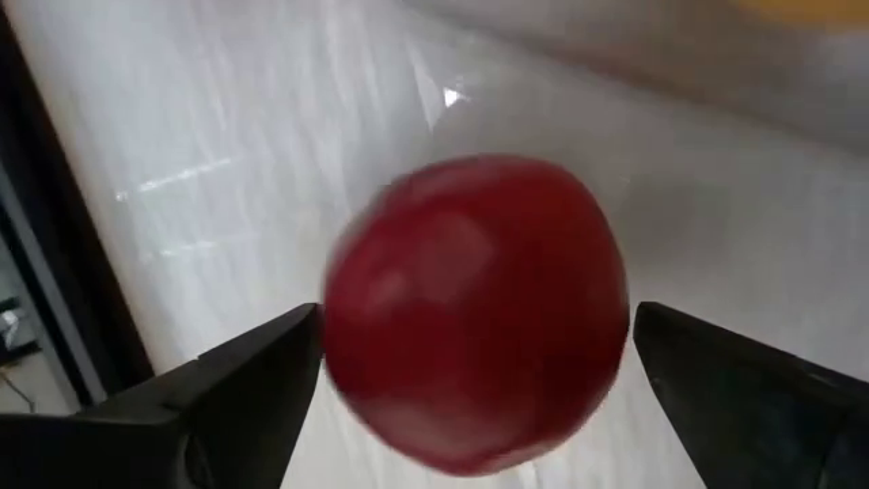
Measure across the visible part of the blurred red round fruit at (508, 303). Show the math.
Actual size ≈ 7.1 cm
Edges: (326, 364), (622, 265)
Size in the image = √((622 − 326)² + (364 − 265)²) = 312 px
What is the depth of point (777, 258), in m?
0.125
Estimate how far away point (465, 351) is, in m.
0.086
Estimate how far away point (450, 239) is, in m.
0.087
